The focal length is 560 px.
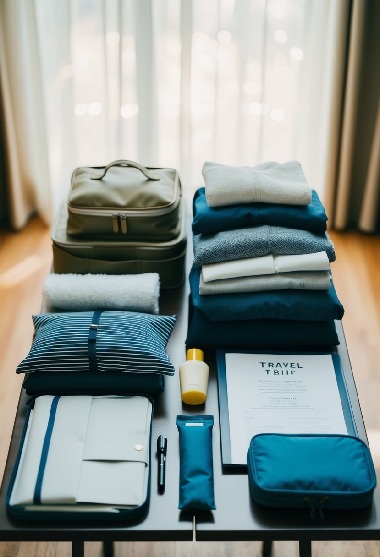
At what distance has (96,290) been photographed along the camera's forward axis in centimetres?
133

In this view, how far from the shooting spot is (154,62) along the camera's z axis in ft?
7.80

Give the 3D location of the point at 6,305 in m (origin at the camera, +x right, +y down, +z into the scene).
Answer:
(-0.76, 0.11, 2.31)

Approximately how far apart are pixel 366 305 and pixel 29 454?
169cm

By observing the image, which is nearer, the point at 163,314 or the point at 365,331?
the point at 163,314

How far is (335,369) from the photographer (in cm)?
124

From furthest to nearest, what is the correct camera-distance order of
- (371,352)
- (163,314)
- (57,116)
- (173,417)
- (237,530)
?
(57,116), (371,352), (163,314), (173,417), (237,530)

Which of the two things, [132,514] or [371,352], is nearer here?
[132,514]

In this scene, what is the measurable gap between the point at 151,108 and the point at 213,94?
28 cm

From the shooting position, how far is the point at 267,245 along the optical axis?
1.26 metres

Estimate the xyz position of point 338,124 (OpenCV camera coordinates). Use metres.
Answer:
(0.65, -0.67, 2.44)

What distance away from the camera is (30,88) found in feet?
8.05

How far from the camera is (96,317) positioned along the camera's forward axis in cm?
121

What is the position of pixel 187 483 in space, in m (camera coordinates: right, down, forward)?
(0.00, 0.37, 1.00)

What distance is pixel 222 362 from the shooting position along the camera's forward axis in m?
1.26

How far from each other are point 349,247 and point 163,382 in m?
1.71

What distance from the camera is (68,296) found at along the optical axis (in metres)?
1.33

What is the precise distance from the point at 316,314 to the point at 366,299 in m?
1.21

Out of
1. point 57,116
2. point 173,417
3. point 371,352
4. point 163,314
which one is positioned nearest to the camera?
point 173,417

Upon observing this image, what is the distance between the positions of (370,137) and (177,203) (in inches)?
56.7

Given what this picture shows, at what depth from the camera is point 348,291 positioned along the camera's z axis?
240 centimetres

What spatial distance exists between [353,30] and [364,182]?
72cm

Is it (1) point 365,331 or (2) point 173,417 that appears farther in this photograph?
(1) point 365,331
